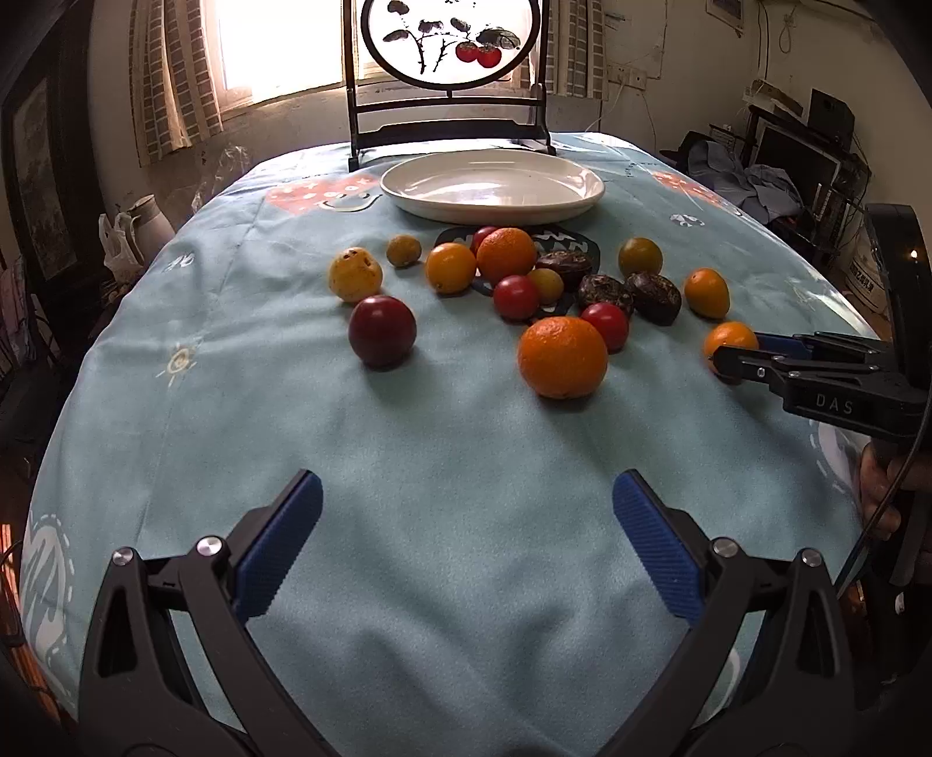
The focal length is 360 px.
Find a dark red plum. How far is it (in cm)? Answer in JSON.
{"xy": [382, 331], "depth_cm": 18.5}
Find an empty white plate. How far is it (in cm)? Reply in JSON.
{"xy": [493, 185], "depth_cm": 40.8}
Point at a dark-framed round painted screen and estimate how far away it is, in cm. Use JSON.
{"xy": [446, 64], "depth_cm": 45.2}
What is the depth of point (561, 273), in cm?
24.5
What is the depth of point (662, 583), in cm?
6.9
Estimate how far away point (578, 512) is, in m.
0.140
